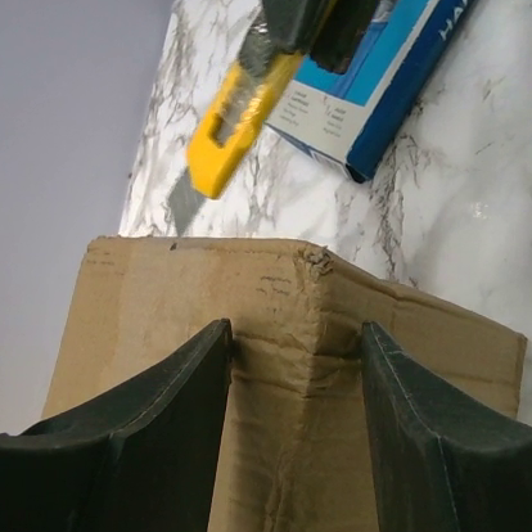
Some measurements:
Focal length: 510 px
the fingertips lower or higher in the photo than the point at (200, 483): Higher.
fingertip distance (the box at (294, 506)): 5 cm.
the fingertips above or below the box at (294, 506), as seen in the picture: Above.
